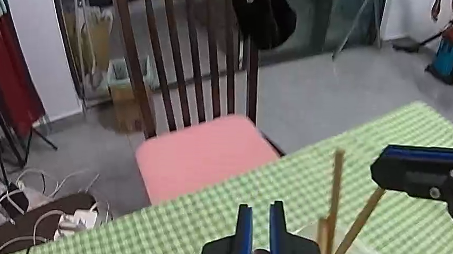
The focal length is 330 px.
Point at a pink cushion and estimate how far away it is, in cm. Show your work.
Position in the image: (204, 157)
Edge pixels: (140, 175), (264, 135)
Size in pixels = √((264 - 140)² + (175 - 135)²) = 130 px
True size ≈ 37.1 cm
Depth = focal length × true size / size in pixels = 330 × 37.1 / 130 = 94.2 cm
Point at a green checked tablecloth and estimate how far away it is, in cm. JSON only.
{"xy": [103, 253], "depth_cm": 38.3}
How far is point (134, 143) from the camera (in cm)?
159.1
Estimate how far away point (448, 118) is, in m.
1.88
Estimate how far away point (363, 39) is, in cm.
252.4
